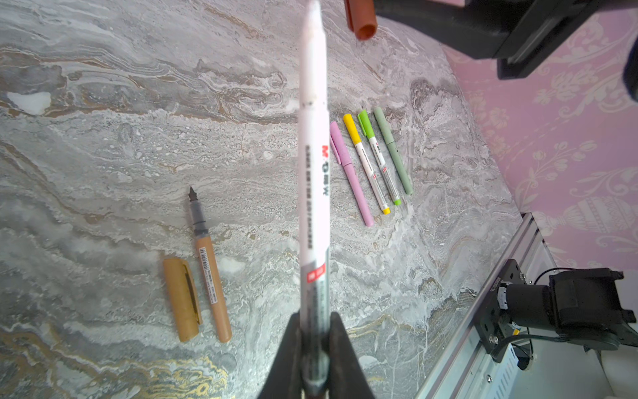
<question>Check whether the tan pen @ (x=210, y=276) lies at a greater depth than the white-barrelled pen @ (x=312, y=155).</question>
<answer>yes</answer>
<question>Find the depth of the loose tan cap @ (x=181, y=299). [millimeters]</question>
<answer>169 millimeters</answer>
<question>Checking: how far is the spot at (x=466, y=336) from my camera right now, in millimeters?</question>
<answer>335 millimeters</answer>
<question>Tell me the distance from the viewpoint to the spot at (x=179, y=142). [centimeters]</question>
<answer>20.7 centimeters</answer>
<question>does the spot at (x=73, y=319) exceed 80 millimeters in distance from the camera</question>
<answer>yes</answer>
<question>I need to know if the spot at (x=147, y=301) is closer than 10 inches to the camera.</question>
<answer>yes</answer>
